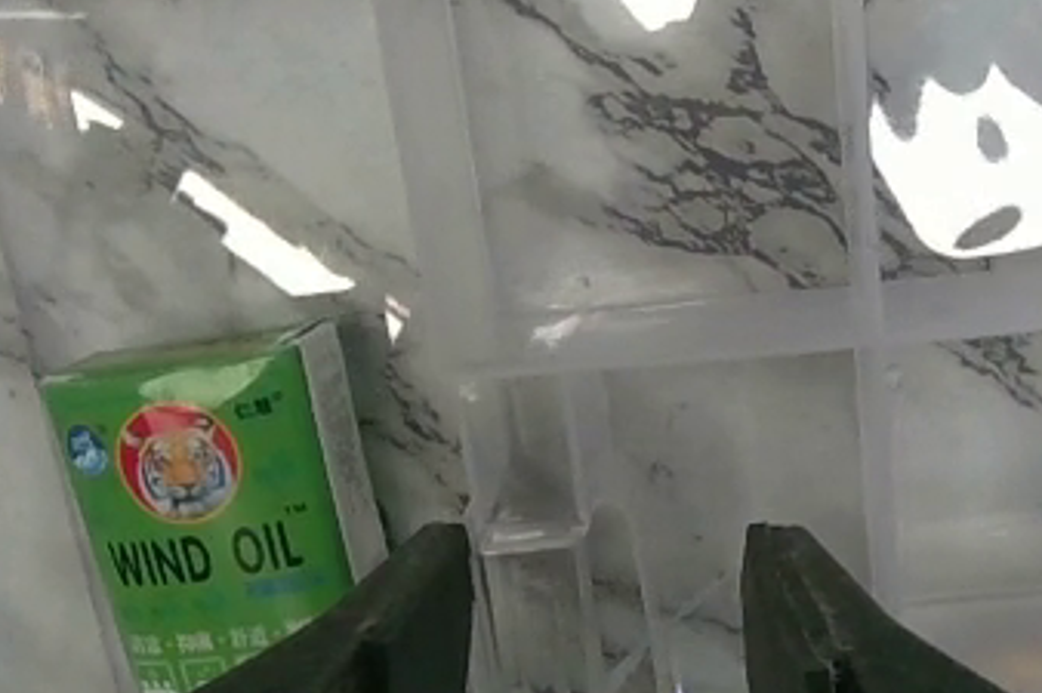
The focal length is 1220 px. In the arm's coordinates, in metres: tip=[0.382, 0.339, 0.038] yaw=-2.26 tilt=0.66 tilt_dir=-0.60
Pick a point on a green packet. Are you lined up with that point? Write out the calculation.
Green packet: pixel (214, 451)
Spot straight below the gripper: (620, 495)
Error right in the picture ≈ -0.046 m
Error up in the picture ≈ 0.012 m
Picture right, in the arm's axes = (cos(yaw), sin(yaw)) = (cos(-2.26), sin(-2.26)) = (-0.636, -0.772)
Picture up, in the arm's axes = (-sin(yaw), cos(yaw)) = (0.772, -0.636)
Move = error right * picture right + error up * picture up = -0.046 * (-0.636, -0.772) + 0.012 * (0.772, -0.636) = (0.039, 0.028) m
New position = tip + move = (0.382, 0.339) + (0.039, 0.028) = (0.421, 0.367) m
Distance to move = sqrt(0.039^2 + 0.028^2) = 0.048 m
Lined up (within 0.02 m)? 0.048 >= 0.02, so no
